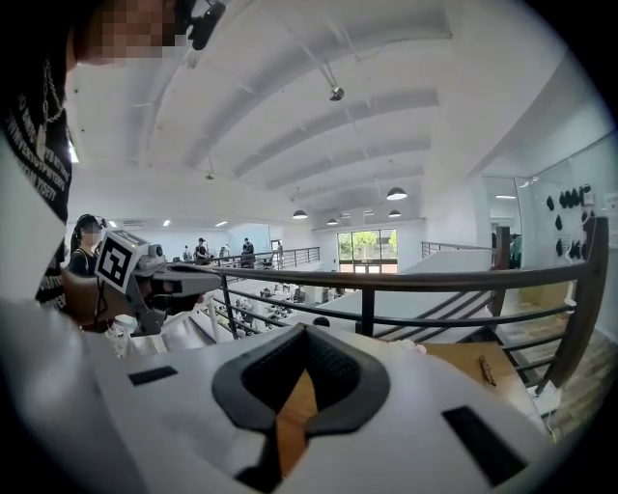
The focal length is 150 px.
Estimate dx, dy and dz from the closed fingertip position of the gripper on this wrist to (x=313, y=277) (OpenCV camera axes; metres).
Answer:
(0.031, 0.092, 0.697)

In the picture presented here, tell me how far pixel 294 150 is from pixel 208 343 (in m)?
4.424

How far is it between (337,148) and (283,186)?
7.748 ft

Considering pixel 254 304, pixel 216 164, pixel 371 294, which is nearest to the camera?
pixel 371 294

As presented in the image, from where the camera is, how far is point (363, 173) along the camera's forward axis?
14.868 ft

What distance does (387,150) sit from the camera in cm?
321.4

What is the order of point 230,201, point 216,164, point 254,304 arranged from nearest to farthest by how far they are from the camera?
point 216,164 < point 230,201 < point 254,304

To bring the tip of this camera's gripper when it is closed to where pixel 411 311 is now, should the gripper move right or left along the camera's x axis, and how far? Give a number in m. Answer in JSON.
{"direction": "right", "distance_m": 1.421}

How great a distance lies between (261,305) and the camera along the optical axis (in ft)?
18.391

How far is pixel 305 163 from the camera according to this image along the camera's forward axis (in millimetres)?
4098

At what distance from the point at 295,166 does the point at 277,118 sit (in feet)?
6.516

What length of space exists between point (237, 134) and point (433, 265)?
431.9cm

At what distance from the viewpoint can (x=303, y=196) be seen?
224.75 inches

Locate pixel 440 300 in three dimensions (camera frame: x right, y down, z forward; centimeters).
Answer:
(174.5, 65.1, 148.5)

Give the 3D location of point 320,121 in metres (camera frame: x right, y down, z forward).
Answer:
(0.232, -2.742, 2.451)

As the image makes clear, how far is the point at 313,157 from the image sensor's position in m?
3.823

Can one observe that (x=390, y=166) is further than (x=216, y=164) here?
Yes

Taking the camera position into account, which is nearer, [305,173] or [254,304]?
[305,173]

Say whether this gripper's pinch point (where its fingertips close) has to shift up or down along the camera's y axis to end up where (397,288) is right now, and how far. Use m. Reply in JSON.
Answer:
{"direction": "down", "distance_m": 0.115}

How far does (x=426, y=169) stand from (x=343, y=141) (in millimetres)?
2884

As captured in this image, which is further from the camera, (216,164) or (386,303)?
(216,164)

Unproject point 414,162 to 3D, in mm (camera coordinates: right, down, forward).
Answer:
(3339, -2815, 3585)

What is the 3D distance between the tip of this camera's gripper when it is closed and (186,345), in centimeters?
242.6

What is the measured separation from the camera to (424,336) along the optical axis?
4.970 ft

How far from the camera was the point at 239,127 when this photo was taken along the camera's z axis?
2304 millimetres

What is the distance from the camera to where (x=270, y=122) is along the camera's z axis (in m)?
2.322

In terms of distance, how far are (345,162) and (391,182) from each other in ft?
7.266
